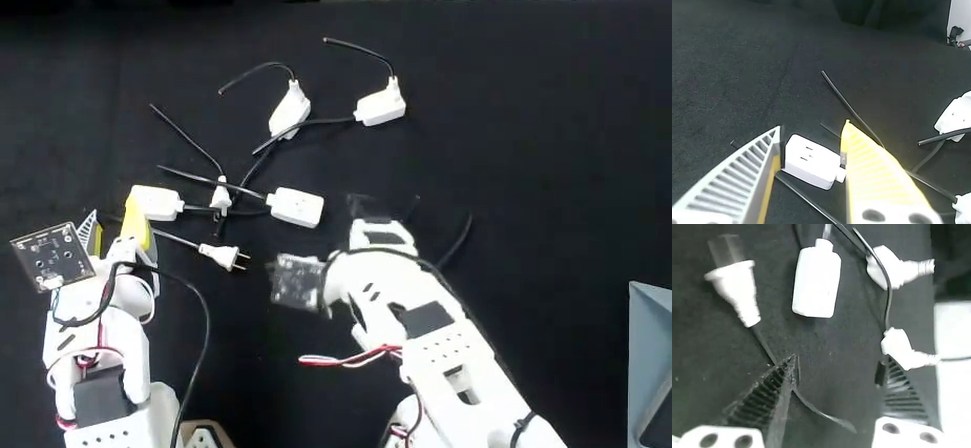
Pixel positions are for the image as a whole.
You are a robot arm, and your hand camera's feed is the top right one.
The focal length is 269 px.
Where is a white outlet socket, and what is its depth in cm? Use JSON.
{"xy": [809, 162], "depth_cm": 22.6}
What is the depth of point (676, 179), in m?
0.222
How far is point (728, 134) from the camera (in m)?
0.259
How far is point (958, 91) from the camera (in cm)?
34.8
